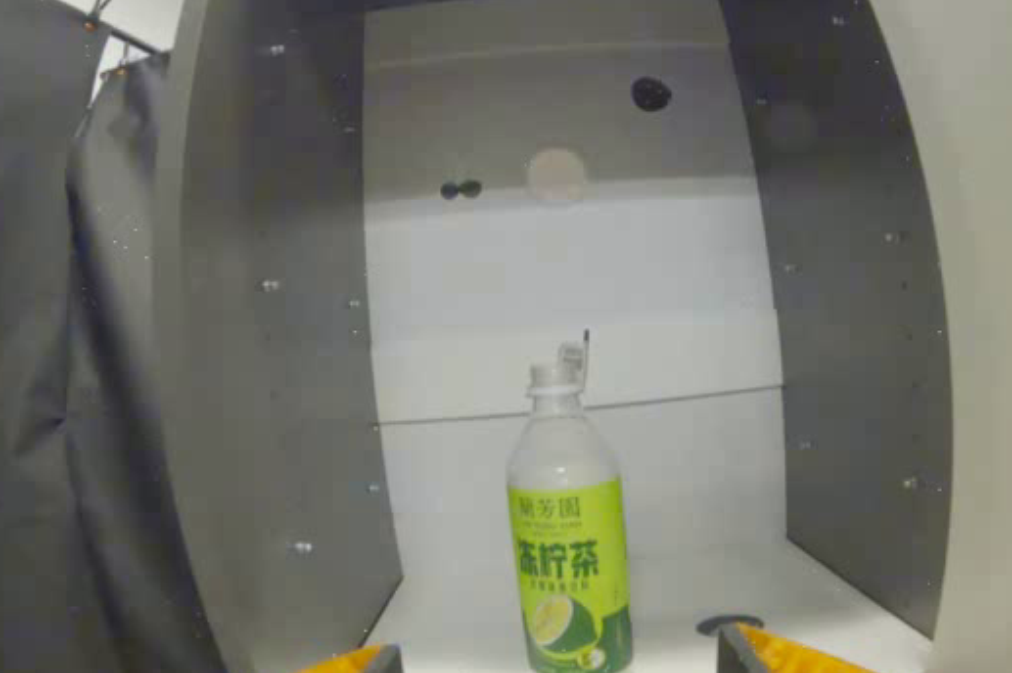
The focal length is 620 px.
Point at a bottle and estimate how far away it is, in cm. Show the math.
Location: (566, 478)
Edges: (512, 523), (621, 514)
Size in the image = √((621 - 512)² + (523 - 514)²) = 109 px
Physical size ≈ 6.5 cm
Distance = focal length · physical size / size in the image = 620 · 6.5 / 109 = 37.0 cm
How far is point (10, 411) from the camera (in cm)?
78.2
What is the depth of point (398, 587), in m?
0.571
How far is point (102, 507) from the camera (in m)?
0.886
